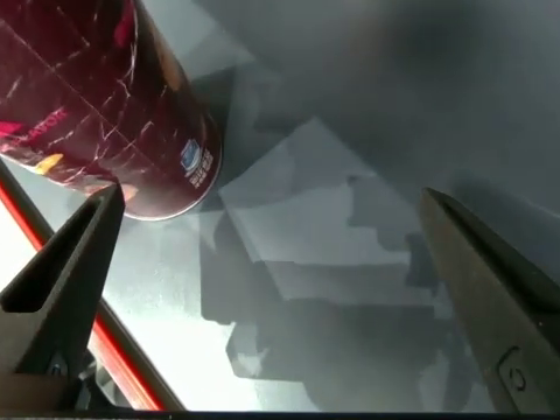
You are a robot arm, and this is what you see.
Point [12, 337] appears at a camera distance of 6.5 centimetres.
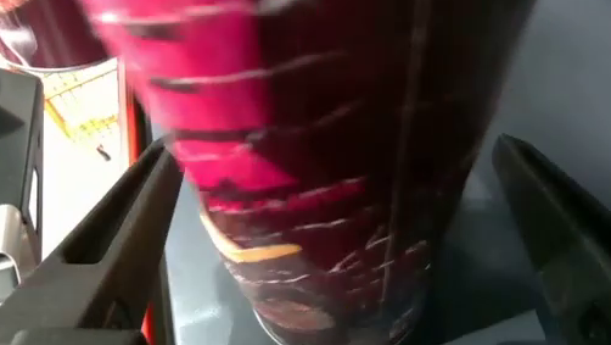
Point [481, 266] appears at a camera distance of 16.9 centimetres.
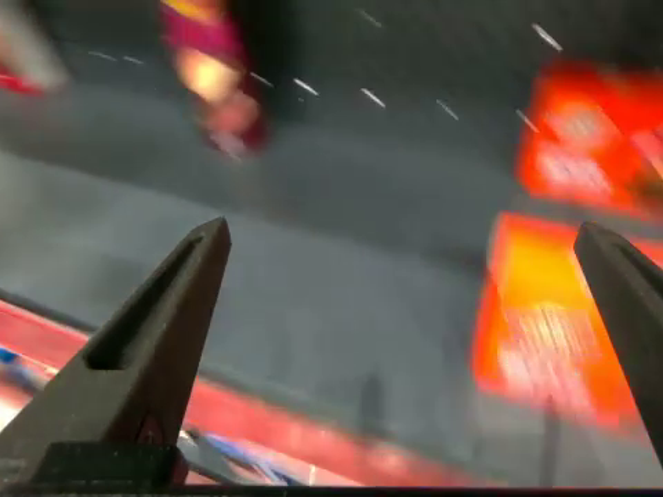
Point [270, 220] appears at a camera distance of 39.8 centimetres.
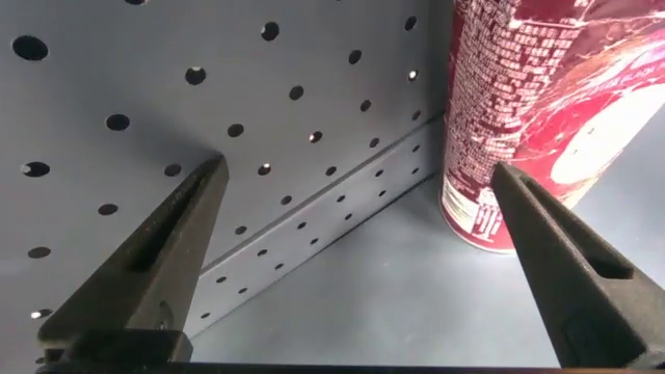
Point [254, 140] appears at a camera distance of 12.5 centimetres.
